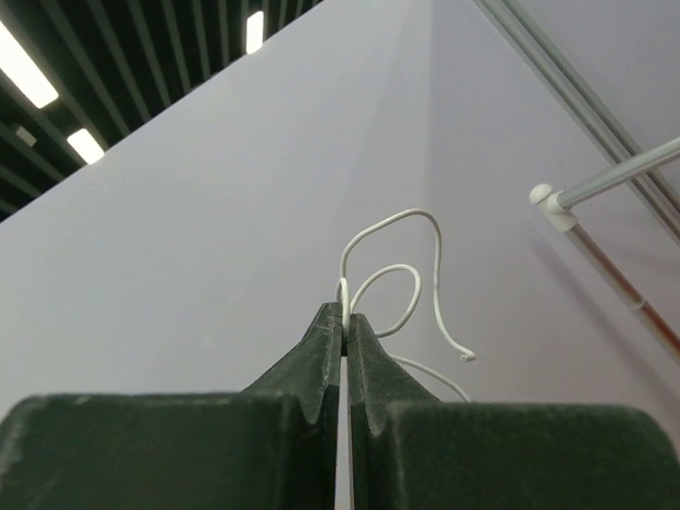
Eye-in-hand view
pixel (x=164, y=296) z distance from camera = 21.0 in
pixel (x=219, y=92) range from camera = 22.7 in
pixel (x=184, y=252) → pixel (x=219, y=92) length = 7.9 in
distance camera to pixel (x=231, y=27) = 102.8 in
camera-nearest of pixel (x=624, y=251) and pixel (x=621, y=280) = Pixel (x=621, y=280)
